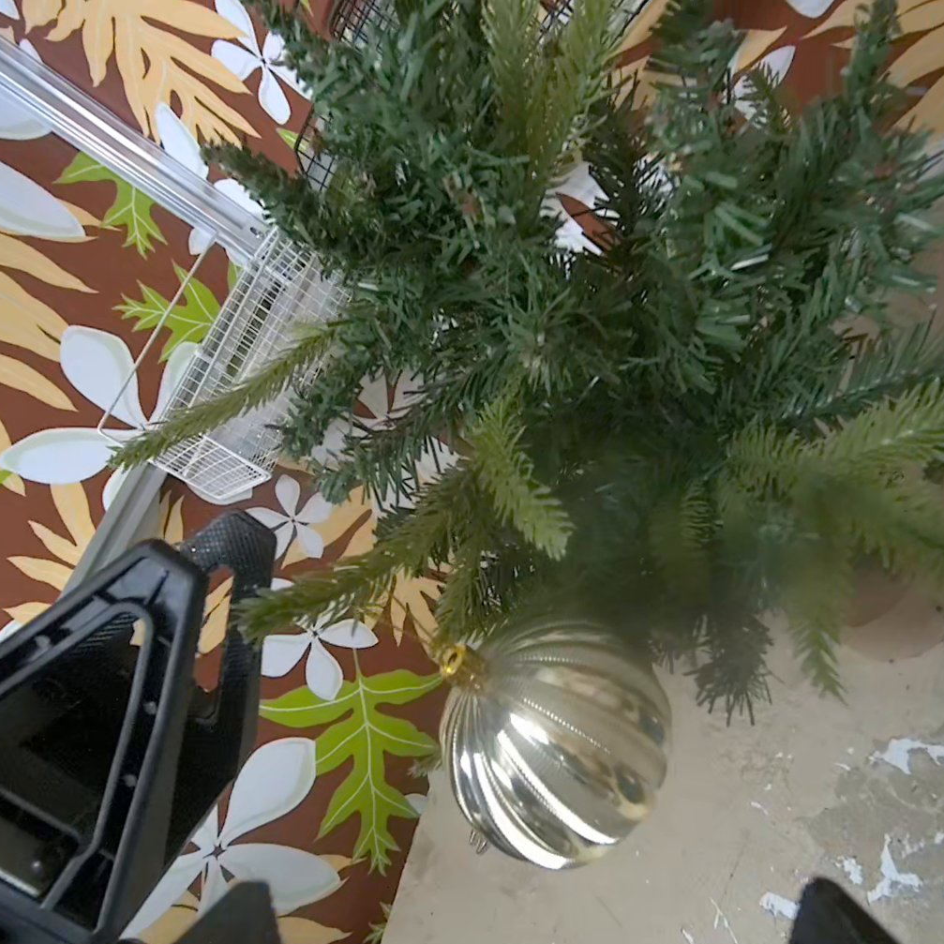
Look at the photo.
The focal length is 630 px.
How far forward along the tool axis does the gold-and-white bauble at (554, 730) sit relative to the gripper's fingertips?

7.5 centimeters.

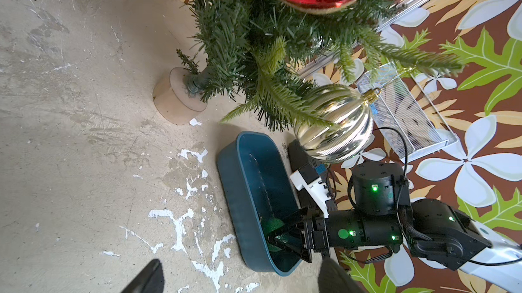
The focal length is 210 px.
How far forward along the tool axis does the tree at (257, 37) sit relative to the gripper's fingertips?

16.3 centimeters.

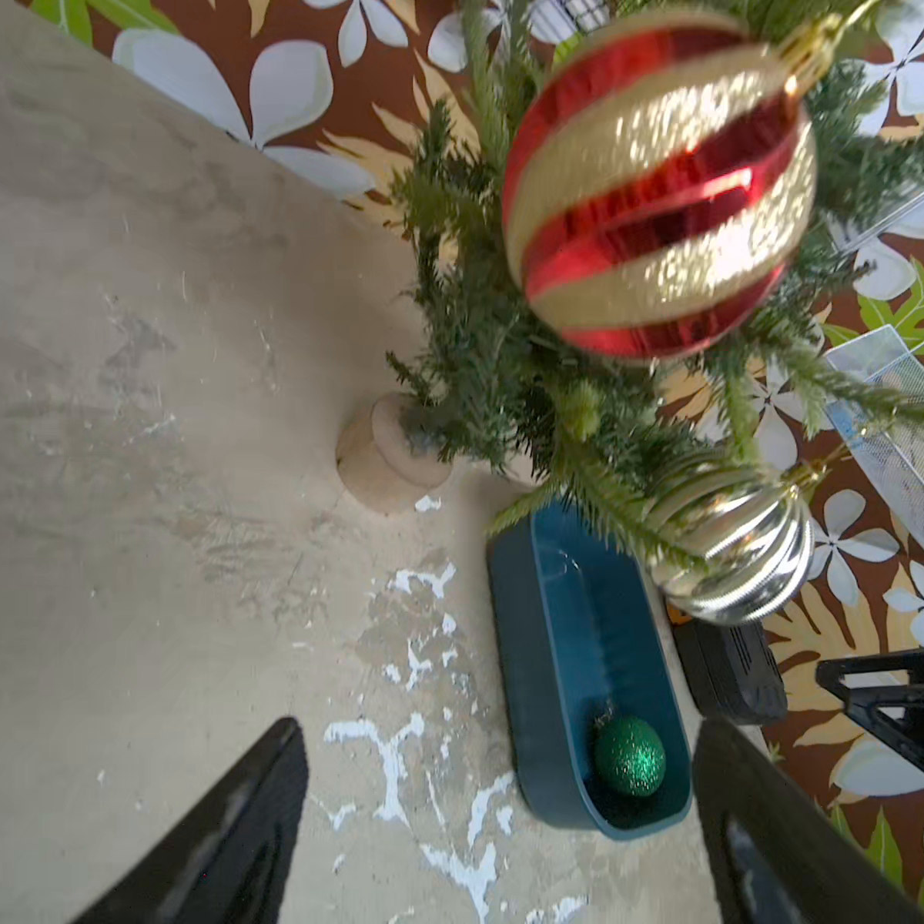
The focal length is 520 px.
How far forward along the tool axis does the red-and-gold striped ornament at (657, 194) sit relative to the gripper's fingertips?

6.0 centimeters.

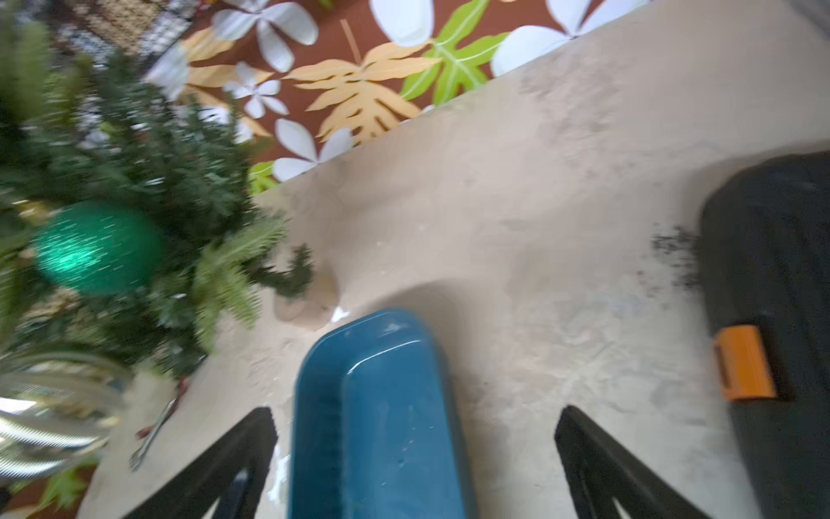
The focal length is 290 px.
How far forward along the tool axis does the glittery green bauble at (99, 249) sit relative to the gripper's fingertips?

11.9 centimeters.

